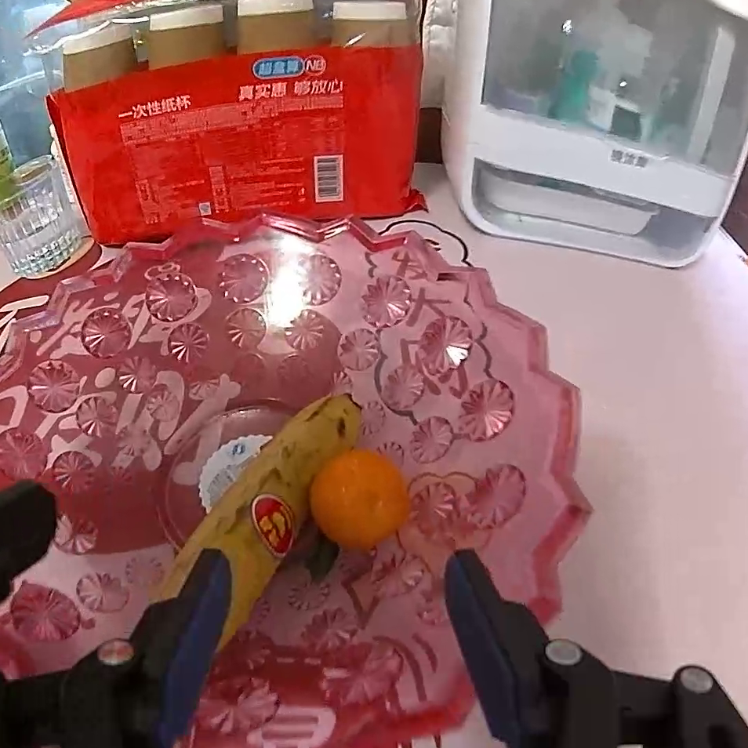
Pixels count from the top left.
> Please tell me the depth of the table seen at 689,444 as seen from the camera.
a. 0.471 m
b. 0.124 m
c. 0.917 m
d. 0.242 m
d.
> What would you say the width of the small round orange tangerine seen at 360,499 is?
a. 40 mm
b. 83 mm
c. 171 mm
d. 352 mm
a.
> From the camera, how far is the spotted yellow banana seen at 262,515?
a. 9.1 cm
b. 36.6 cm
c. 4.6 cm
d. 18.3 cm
d.
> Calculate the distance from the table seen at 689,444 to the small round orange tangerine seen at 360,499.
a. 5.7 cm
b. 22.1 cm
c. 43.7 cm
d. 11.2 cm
b.
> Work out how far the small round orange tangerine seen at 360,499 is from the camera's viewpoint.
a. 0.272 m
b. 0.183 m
b.
